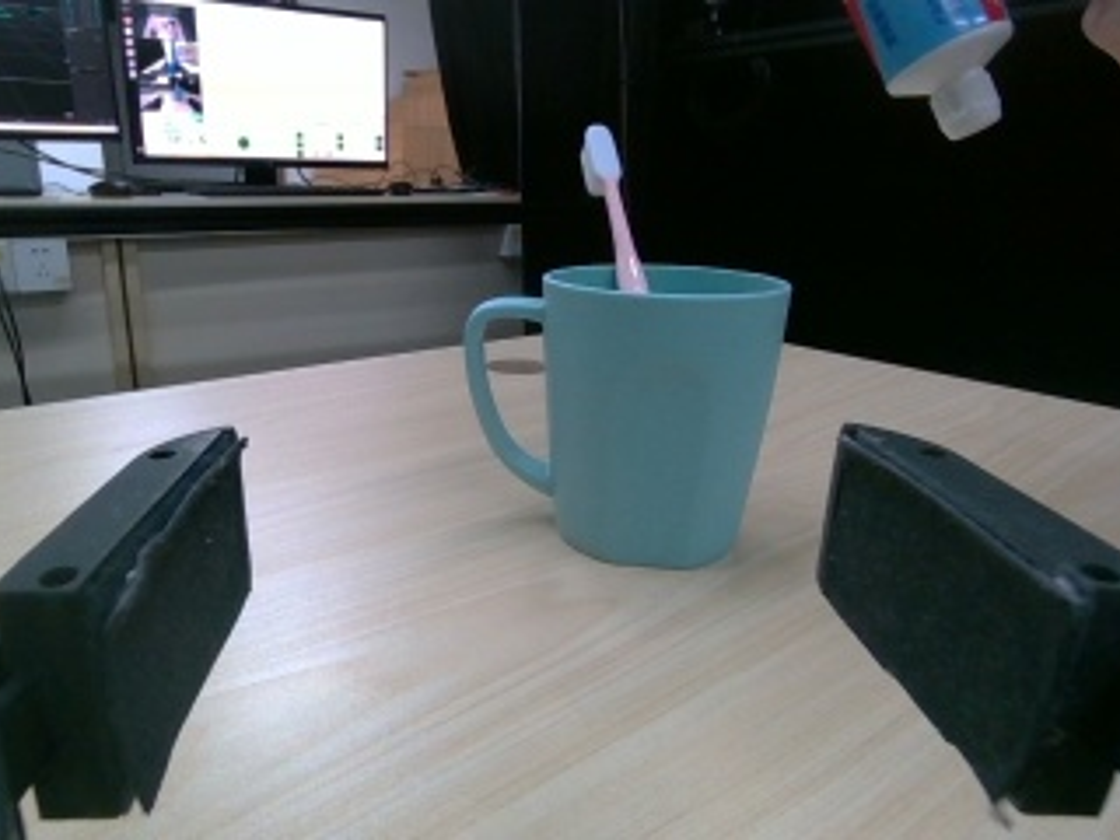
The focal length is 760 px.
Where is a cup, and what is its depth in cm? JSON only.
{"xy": [659, 358], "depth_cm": 24.4}
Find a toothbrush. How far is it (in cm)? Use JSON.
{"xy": [600, 152], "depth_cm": 32.9}
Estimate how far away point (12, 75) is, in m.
1.490
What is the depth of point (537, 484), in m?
0.303
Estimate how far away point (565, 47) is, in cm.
138.2
